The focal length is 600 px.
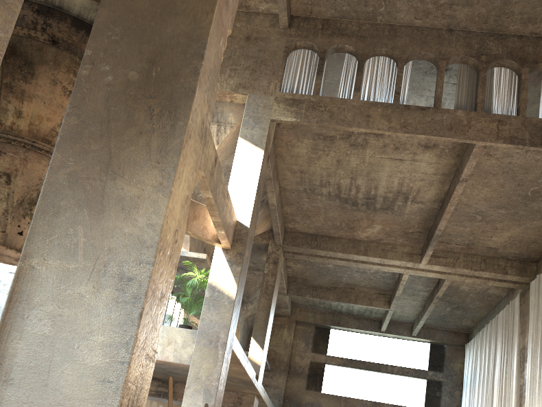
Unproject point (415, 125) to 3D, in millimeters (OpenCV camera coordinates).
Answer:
(3043, -1620, 13076)

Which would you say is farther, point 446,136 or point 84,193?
point 446,136

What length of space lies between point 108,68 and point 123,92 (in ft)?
0.95

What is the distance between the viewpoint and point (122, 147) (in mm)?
5181

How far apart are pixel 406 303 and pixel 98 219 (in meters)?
21.6

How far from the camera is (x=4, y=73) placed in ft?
24.9

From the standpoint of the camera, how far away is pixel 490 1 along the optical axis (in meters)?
13.2

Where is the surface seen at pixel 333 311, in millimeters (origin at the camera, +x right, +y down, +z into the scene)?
(2905, 5009, 27778)

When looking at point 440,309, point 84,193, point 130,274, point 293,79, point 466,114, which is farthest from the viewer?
point 440,309

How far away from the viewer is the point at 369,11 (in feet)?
46.2

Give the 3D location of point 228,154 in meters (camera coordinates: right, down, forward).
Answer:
(-1.02, -1.17, 14.89)

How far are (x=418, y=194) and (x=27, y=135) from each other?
11.2 m

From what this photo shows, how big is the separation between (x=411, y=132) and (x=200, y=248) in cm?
631

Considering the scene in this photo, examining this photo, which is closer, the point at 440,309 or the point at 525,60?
the point at 525,60

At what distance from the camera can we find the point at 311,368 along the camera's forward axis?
27353mm

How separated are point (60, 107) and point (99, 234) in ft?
11.3

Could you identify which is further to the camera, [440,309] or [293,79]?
[440,309]

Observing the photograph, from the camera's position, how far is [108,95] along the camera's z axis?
5420 mm

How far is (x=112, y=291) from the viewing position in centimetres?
462

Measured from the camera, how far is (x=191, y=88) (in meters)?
5.39

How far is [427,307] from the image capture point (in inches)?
926

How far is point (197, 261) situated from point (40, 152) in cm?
731

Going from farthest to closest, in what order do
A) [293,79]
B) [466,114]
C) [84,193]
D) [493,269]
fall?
1. [493,269]
2. [293,79]
3. [466,114]
4. [84,193]
